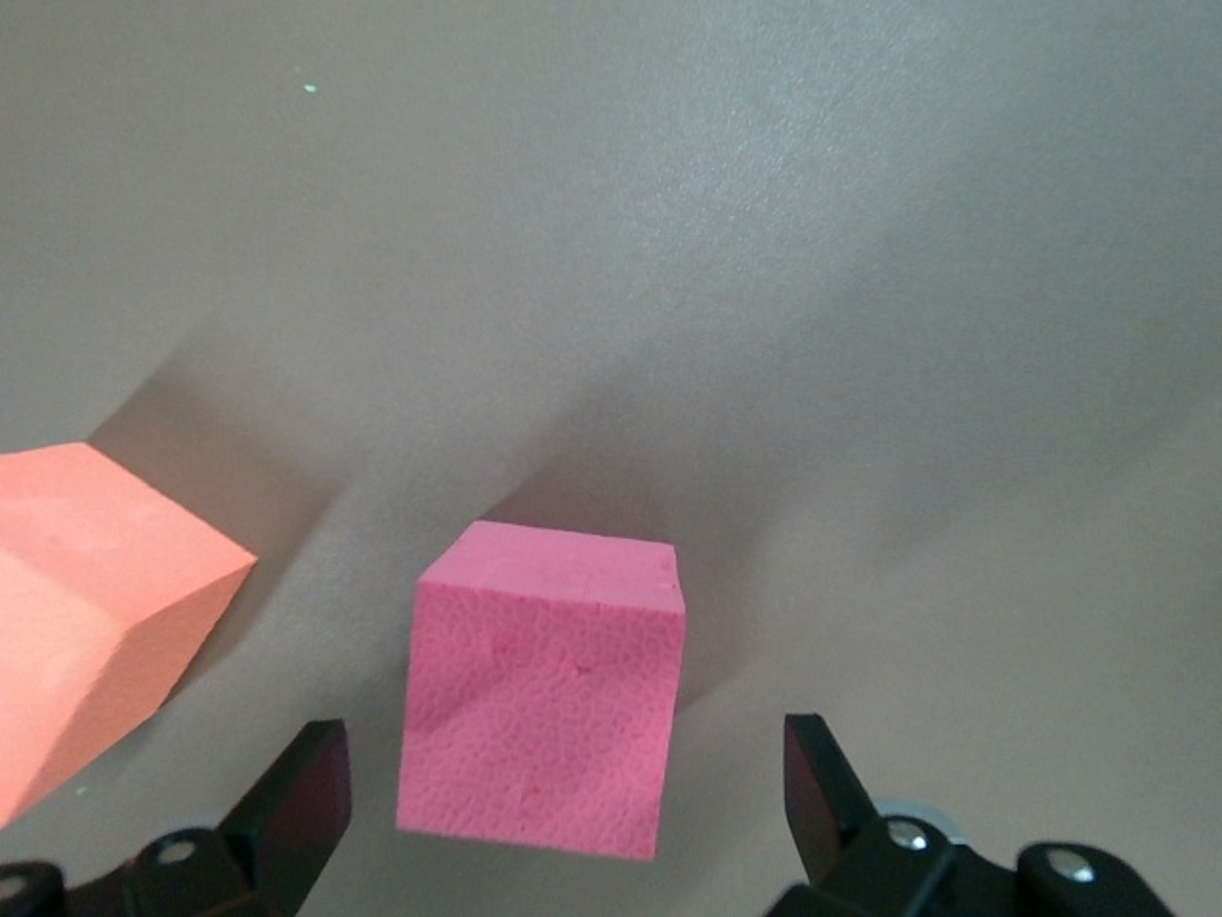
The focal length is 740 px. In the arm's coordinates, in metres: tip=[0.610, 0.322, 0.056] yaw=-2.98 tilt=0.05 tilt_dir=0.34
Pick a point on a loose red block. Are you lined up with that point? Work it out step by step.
Loose red block: pixel (545, 690)
Spot straight below the gripper: (567, 729)
Gap right in the image: about -0.005 m
Gap up in the image: about 0.009 m
Image right, in the arm's axes = (cos(yaw), sin(yaw)) = (cos(-2.98), sin(-2.98)) = (-0.987, -0.161)
Image up, in the arm's axes = (-sin(yaw), cos(yaw)) = (0.161, -0.987)
Move = gap right * image right + gap up * image up = -0.005 * (-0.987, -0.161) + 0.009 * (0.161, -0.987) = (0.006, -0.008) m
New position = tip + move = (0.610, 0.322) + (0.006, -0.008) = (0.616, 0.314) m
Distance to move = sqrt(0.006^2 + (-0.008)^2) = 0.010 m
Lined up (within 0.02 m)? 0.010 < 0.02, so yes
